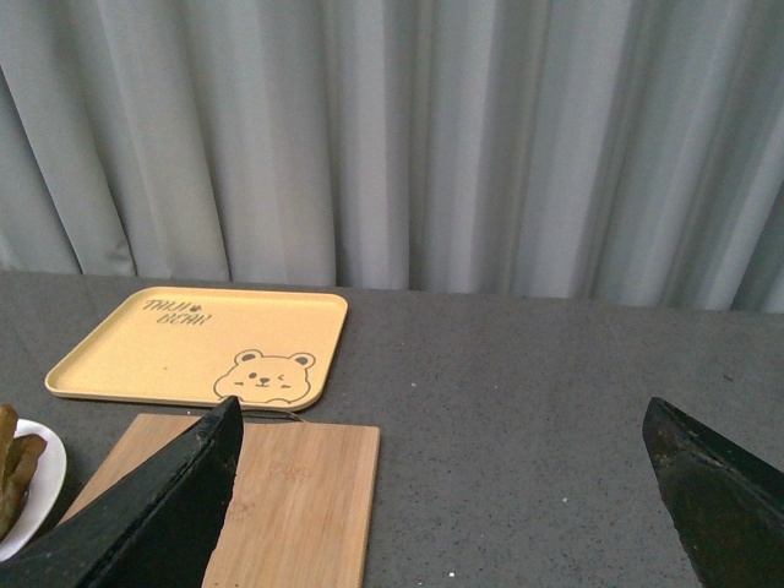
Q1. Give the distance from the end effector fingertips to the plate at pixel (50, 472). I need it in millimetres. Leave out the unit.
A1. 442

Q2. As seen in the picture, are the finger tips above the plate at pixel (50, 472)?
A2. yes

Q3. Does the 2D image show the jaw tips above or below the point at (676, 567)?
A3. above

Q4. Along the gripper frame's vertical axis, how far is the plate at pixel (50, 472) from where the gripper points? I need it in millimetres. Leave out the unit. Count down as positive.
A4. 259

